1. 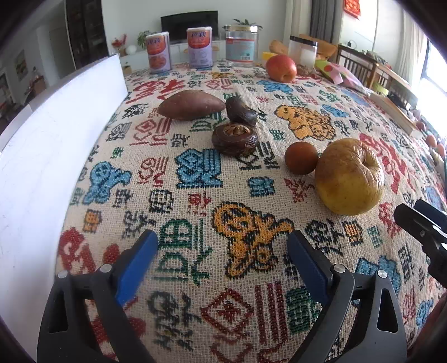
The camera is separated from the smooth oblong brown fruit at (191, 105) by 187 millimeters.
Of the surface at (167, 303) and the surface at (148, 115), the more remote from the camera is the surface at (148, 115).
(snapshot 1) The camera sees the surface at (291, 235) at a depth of 104 millimeters.
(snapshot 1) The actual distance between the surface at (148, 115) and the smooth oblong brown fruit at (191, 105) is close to 83 millimeters.
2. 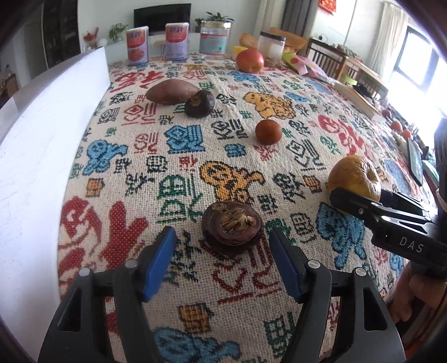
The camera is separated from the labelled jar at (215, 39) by 357 millimeters.
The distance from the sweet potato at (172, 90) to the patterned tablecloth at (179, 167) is 126 millimeters.
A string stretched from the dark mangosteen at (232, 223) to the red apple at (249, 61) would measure 383 millimeters.
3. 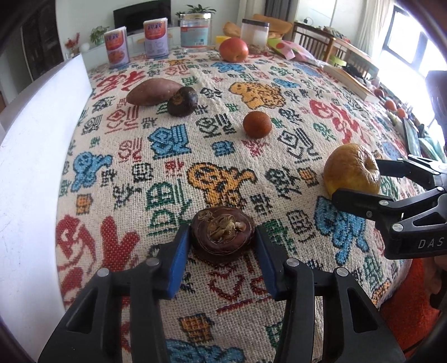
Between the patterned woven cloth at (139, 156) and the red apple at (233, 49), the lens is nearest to the patterned woven cloth.
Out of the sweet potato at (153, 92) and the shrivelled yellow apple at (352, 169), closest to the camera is the shrivelled yellow apple.
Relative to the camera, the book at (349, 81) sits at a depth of 369 millimeters.
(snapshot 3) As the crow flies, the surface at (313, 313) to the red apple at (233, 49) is 430 millimeters.
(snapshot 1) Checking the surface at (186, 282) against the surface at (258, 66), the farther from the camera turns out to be the surface at (258, 66).
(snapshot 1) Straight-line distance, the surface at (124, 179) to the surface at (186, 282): 114 millimeters.
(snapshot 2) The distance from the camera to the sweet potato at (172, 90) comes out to 209 millimeters.
